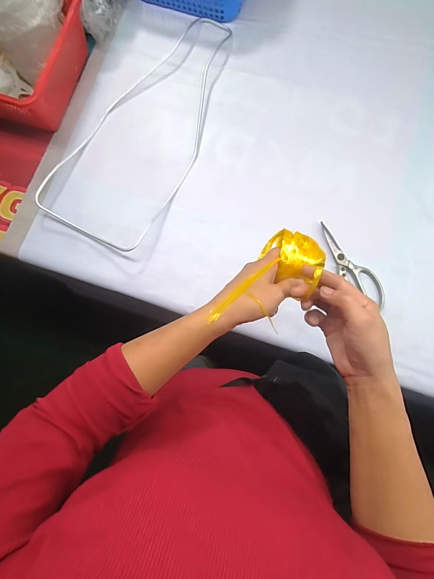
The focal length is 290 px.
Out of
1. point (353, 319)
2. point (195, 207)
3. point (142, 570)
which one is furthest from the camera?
point (195, 207)

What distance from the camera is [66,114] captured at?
2.145 ft

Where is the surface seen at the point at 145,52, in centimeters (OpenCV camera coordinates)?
(-16.7, -55.0, 66.8)

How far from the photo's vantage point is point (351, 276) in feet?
1.881

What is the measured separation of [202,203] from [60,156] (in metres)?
0.329

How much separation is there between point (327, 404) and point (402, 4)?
1.001m

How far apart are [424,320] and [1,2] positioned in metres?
0.952

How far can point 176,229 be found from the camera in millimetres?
607

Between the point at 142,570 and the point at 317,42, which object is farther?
the point at 317,42

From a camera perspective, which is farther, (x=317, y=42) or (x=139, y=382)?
(x=317, y=42)

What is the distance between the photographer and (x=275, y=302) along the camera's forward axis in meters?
0.309

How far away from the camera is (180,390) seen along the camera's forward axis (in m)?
0.393

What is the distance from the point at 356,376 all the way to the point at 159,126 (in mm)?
639

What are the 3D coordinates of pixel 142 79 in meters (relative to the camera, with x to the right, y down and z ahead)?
(-0.172, -0.485, 0.665)

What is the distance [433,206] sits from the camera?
602mm

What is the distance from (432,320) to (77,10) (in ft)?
3.118

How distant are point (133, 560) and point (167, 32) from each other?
0.920m

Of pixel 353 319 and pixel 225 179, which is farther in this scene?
pixel 225 179

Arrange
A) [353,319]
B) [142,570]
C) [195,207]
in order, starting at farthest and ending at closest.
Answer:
[195,207], [353,319], [142,570]

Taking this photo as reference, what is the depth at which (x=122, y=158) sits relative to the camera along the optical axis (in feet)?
2.045

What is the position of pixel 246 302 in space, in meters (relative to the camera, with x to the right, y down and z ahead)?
(0.030, 0.013, 0.289)

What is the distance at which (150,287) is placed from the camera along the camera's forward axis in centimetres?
57.8

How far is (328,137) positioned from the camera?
63.3 centimetres
